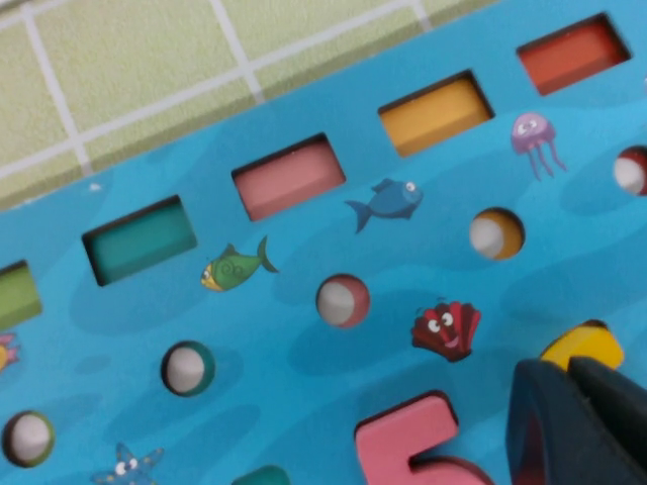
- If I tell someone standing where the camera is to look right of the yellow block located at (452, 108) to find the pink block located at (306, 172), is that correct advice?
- No
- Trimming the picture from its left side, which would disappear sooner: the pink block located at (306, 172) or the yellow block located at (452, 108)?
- The pink block
